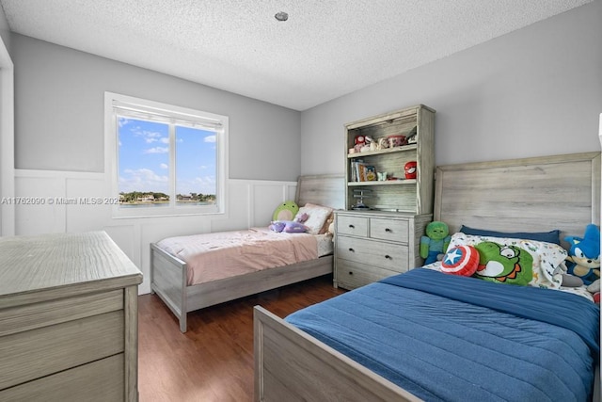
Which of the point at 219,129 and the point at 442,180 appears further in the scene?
the point at 219,129

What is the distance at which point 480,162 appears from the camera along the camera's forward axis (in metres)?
2.54

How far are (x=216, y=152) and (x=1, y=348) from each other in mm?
3462

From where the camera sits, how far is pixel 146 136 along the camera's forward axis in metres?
3.25

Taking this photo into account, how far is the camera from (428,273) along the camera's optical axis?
1.96 meters

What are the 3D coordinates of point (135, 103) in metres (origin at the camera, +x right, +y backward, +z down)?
(-1.82, -3.03, -1.08)

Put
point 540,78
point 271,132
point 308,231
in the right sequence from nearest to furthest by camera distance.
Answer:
point 540,78, point 308,231, point 271,132

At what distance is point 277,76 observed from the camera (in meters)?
3.28

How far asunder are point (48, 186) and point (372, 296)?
3.05 metres

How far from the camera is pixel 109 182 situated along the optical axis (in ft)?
9.50

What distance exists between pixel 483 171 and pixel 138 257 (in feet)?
11.9

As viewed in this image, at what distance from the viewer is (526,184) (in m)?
2.25

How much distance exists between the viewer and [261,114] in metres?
4.12

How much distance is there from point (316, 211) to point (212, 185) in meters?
1.47

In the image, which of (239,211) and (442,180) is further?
(239,211)

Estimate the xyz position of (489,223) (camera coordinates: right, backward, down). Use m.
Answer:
(1.66, -2.42, 0.20)

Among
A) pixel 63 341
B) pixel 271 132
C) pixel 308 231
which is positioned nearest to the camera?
pixel 63 341

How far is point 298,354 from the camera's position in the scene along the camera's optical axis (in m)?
1.04

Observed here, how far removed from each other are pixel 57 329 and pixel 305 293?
8.93ft

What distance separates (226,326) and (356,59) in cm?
287

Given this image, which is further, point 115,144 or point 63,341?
point 115,144

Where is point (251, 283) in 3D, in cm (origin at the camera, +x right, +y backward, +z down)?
(-48, -268, 81)

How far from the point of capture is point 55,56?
2.62m
